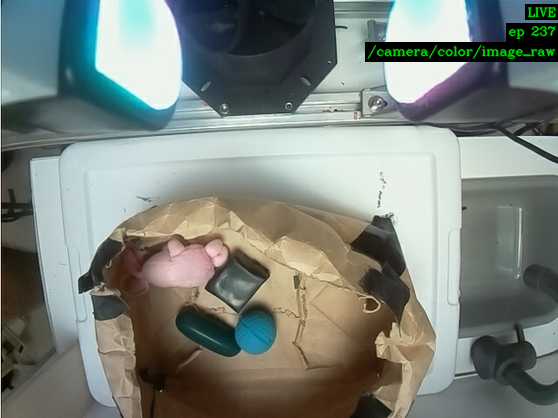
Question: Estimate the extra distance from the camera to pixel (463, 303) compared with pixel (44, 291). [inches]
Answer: Approximately 2.0 in.

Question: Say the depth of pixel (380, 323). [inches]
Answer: Approximately 12.1 in.

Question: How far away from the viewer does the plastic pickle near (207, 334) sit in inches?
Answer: Approximately 11.1 in.

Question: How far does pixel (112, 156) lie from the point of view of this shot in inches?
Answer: Approximately 11.3 in.

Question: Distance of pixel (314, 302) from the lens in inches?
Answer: Approximately 12.0 in.

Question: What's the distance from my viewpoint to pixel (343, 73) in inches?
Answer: Approximately 11.7 in.

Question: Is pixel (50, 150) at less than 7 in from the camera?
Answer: Nope.

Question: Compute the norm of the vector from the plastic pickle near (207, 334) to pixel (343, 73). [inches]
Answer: Approximately 11.8 in.

